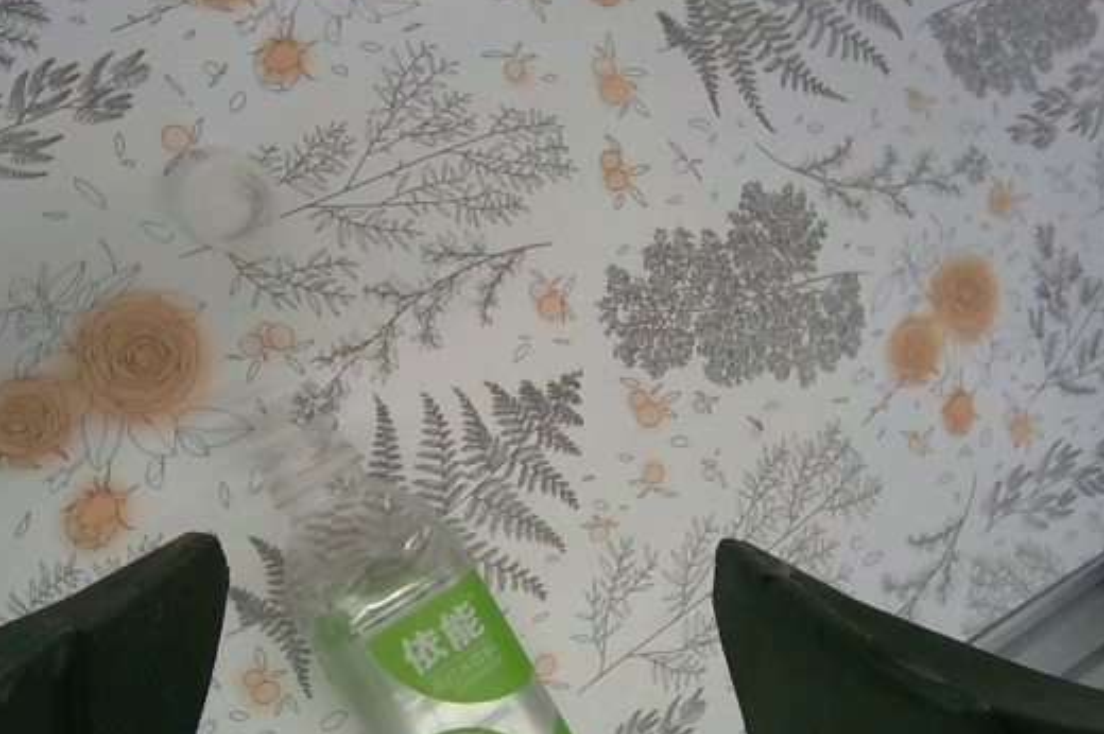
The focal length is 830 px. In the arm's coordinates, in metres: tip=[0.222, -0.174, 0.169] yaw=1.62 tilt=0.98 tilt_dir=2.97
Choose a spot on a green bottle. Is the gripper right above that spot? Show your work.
Green bottle: at (446, 715)
Where the gripper would land: (340, 532)
Gap right in the picture ≈ 0.026 m
Gap up in the picture ≈ -0.055 m
Picture right, in the arm's axes = (cos(yaw), sin(yaw)) = (cos(1.62), sin(1.62)) = (-0.049, 0.999)
Picture up, in the arm's axes = (-sin(yaw), cos(yaw)) = (-0.999, -0.049)
Move = gap right × picture right + gap up × picture up = 0.026 × (-0.049, 0.999) + (-0.055) × (-0.999, -0.049) = (0.054, 0.029) m
Target = tip + move = (0.222, -0.174) + (0.054, 0.029) = (0.276, -0.145) m
Length of the move = √(0.054² + 0.029²) = 0.061 m
Lined up (within 0.02 m)? 0.061 ≥ 0.02, so no
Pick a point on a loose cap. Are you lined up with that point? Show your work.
Loose cap: at (219, 196)
Where the gripper would land: (340, 532)
Gap right in the picture ≈ -0.043 m
Gap up in the picture ≈ 0.118 m
Picture right, in the arm's axes = (cos(yaw), sin(yaw)) = (cos(1.62), sin(1.62)) = (-0.049, 0.999)
Picture up, in the arm's axes = (-sin(yaw), cos(yaw)) = (-0.999, -0.049)
Move = gap right × picture right + gap up × picture up = -0.043 × (-0.049, 0.999) + 0.118 × (-0.999, -0.049) = (-0.116, -0.049) m
Target = tip + move = (0.222, -0.174) + (-0.116, -0.049) = (0.106, -0.223) m
Length of the move = √((-0.116)² + (-0.049)²) = 0.126 m
Lined up (within 0.02 m)? 0.126 ≥ 0.02, so no
